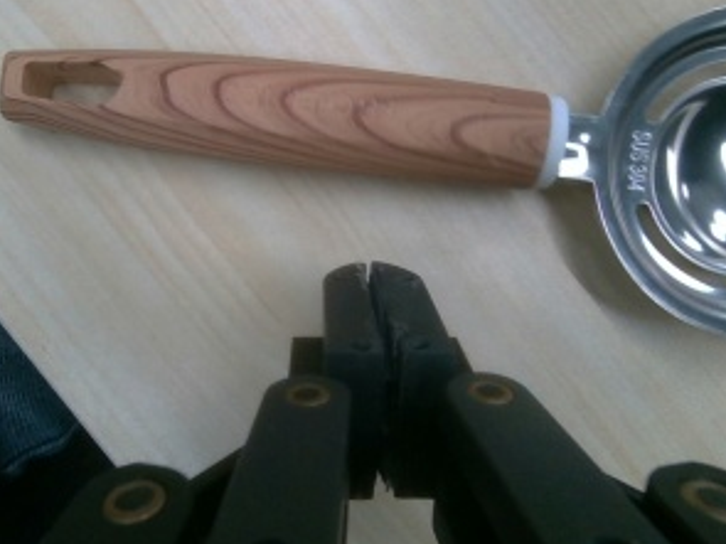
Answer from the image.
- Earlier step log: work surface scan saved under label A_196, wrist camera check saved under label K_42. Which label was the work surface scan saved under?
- A_196
- How far into the scene is pixel column 518, row 286, counting from the camera?
- Roughly 13.8 centimeters.
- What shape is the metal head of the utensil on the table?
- The metal head is round.
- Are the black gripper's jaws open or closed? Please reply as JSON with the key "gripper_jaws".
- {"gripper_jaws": "closed"}
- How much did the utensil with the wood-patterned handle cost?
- Can't tell from the photo.
